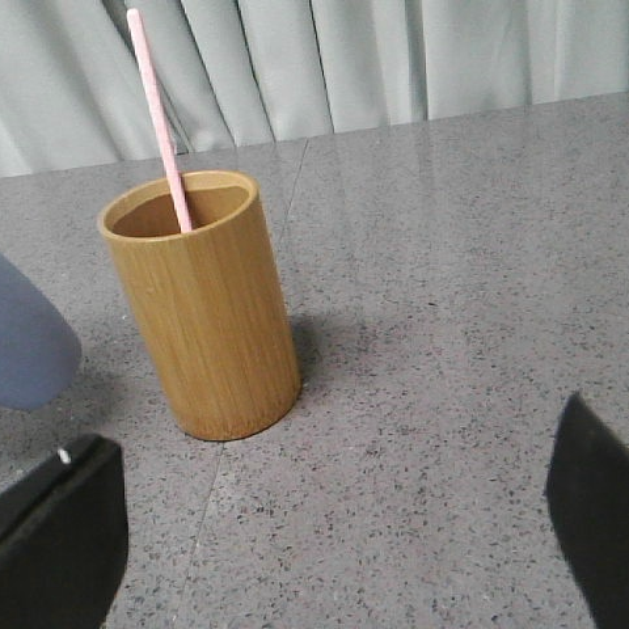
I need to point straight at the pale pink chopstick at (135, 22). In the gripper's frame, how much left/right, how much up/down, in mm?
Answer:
It's 97 millimeters left and 86 millimeters up in the gripper's frame.
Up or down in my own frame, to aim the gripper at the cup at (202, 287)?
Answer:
To aim directly at the cup at (202, 287), the end effector must shift, in its own frame, down.
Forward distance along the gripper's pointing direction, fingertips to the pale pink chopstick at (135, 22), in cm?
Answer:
Looks like 25.7 centimeters.
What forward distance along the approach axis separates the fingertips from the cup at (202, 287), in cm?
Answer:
Approx. 19.3 centimeters.
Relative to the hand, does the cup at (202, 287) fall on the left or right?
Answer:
Left!
